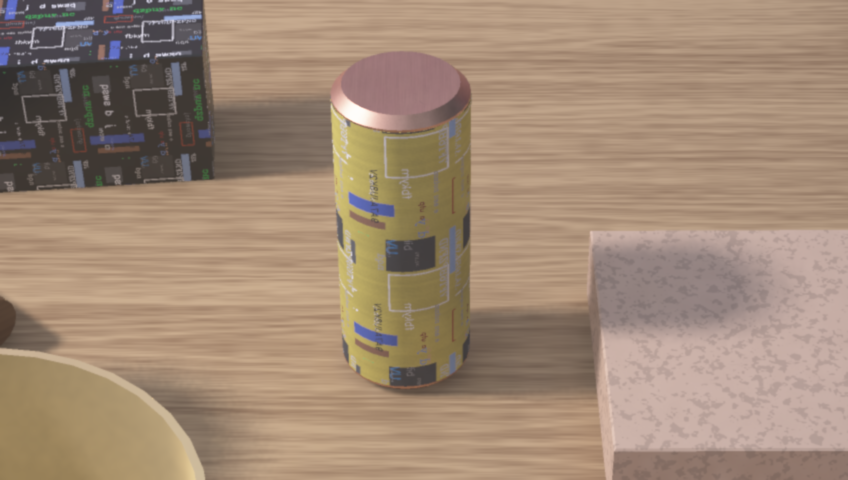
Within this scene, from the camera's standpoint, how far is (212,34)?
98.2 centimetres

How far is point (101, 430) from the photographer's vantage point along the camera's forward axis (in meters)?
0.635

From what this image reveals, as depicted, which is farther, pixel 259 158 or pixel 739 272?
pixel 259 158

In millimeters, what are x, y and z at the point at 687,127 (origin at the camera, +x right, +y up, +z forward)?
(130, 55, 906)

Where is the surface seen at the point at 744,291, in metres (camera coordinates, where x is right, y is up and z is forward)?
(0.130, -0.021, 0.749)

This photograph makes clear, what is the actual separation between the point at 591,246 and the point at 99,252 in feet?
0.734

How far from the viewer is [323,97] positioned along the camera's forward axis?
0.931m

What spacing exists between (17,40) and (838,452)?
0.414 metres

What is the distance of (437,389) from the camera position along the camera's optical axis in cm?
75.4

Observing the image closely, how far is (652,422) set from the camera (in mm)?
687

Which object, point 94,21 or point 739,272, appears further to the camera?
point 94,21

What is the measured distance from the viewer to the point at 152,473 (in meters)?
0.627

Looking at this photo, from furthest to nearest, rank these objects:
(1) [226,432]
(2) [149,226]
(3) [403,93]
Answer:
1. (2) [149,226]
2. (1) [226,432]
3. (3) [403,93]

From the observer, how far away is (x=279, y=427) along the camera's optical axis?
2.417 ft

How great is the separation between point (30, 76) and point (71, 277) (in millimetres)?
94

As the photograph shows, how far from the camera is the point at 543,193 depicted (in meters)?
0.863

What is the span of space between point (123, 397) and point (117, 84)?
255 mm

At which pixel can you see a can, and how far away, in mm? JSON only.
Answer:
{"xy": [403, 217], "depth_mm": 696}
